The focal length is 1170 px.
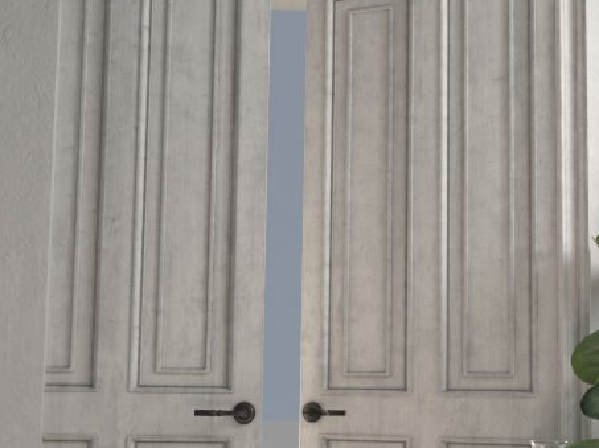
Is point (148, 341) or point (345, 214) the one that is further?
point (345, 214)

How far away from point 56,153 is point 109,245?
1.32 ft

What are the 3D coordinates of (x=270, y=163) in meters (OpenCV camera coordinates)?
(-1.10, -2.33, 45.24)

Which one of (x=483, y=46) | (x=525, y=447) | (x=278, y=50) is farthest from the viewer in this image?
(x=278, y=50)

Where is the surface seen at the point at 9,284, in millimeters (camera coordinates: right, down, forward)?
(-1048, 222, 4310)

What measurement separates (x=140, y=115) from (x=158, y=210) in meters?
0.36

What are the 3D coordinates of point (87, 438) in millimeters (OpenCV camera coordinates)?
(-758, 770, 4239)

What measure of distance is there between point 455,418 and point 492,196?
0.85m

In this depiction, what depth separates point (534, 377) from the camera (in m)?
4.22

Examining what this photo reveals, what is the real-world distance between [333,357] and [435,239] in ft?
2.03

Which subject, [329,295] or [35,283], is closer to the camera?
[35,283]

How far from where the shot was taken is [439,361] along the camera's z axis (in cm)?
439

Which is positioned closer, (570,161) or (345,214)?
(570,161)

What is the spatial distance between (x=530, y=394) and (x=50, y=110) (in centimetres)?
205

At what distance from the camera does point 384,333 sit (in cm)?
453

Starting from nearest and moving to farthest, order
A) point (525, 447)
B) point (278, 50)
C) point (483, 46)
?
point (525, 447), point (483, 46), point (278, 50)

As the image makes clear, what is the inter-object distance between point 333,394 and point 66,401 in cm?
102

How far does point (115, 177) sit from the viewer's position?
14.3 ft

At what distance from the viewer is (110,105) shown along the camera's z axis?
4.41 m

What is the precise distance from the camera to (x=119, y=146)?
4.39m

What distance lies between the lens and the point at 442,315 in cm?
441

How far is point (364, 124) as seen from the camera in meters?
4.69

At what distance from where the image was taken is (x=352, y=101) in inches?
186
